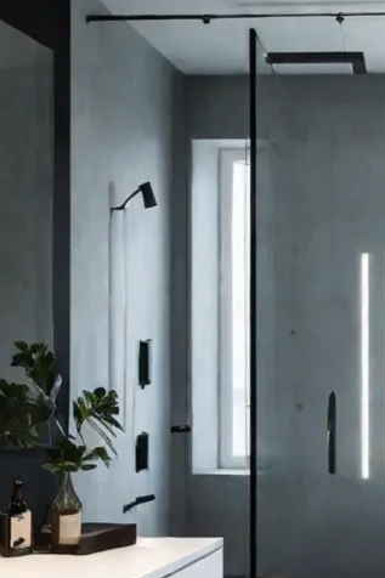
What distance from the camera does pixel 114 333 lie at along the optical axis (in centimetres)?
548

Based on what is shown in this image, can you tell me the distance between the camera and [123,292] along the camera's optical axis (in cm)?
561

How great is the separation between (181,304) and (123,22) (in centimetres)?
146

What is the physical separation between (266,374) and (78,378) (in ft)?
2.44

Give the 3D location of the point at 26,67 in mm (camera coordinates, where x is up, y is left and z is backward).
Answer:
(660, 497, -4379)

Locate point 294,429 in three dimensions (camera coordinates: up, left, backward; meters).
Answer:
(-0.52, -0.38, -5.31)

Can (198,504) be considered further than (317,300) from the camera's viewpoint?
Yes

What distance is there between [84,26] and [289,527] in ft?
6.34

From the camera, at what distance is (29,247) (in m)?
4.38

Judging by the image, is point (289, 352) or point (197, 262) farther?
point (197, 262)

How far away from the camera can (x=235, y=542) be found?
6.18 metres

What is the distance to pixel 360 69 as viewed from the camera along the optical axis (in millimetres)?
5439

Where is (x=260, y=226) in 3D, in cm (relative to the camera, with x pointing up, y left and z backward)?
(23, -25, -537)

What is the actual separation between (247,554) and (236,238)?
4.58ft

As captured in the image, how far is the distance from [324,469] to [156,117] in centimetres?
177

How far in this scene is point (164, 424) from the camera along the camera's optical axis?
630cm

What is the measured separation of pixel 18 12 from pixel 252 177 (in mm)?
1194

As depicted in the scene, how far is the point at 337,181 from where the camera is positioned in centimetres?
536

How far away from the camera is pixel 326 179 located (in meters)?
5.37

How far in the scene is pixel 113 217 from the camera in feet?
18.0
